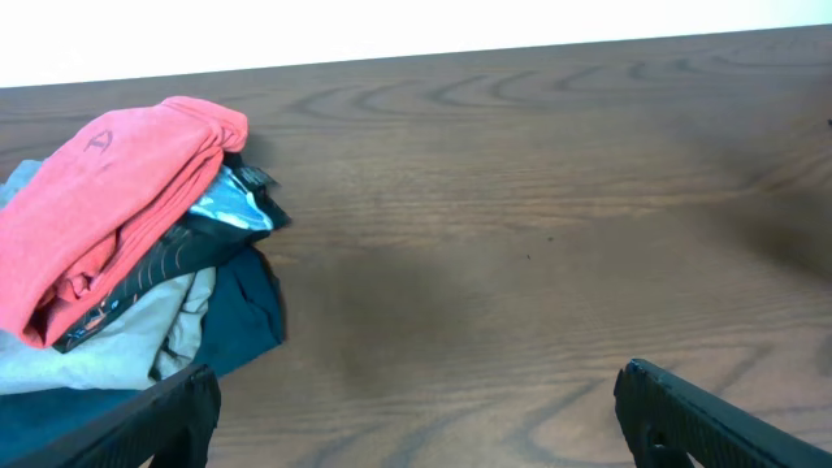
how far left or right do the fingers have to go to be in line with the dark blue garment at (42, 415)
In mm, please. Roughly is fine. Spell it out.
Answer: Left three hundred three millimetres
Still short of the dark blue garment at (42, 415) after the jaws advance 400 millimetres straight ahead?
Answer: No
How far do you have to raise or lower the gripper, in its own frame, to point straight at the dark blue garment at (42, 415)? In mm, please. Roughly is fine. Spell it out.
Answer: Down two hundred seven millimetres
